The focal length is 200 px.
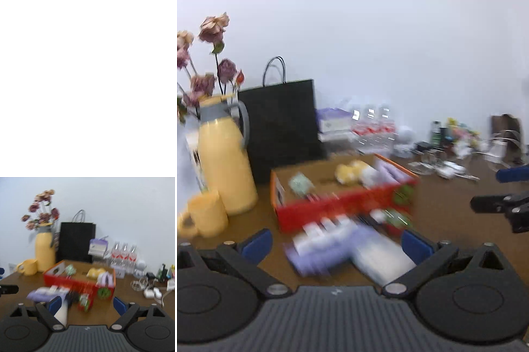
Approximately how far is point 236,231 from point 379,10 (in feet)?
3.078

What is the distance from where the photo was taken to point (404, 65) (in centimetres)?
75.3

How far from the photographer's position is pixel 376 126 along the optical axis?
770 mm

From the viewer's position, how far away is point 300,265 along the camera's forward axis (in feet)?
0.881

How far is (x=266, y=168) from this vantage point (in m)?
0.623

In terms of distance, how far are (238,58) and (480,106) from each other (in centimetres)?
123.1

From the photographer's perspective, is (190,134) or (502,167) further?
(502,167)

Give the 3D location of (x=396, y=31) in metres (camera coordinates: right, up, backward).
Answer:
(0.197, 0.613, -0.686)

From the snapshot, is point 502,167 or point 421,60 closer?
point 502,167

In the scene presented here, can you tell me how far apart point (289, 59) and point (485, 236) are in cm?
78.8

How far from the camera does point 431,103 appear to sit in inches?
33.80

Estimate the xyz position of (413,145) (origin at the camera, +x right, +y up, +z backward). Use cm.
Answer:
(27.6, 14.0, -88.7)

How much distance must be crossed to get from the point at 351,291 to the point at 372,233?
0.281 metres

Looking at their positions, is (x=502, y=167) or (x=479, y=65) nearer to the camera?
(x=502, y=167)

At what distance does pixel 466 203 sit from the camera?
47.6 centimetres

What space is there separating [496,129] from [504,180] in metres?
1.107

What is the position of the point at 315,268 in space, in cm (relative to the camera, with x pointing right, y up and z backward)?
(-5.3, -13.2, -26.6)

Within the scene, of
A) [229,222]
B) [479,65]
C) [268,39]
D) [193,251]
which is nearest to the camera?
[193,251]

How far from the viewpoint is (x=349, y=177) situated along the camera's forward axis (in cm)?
59.1

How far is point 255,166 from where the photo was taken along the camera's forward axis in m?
0.609

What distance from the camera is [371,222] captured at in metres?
0.423

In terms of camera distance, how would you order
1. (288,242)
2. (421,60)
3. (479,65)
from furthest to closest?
(479,65) > (421,60) > (288,242)

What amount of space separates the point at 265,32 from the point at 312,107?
359 mm
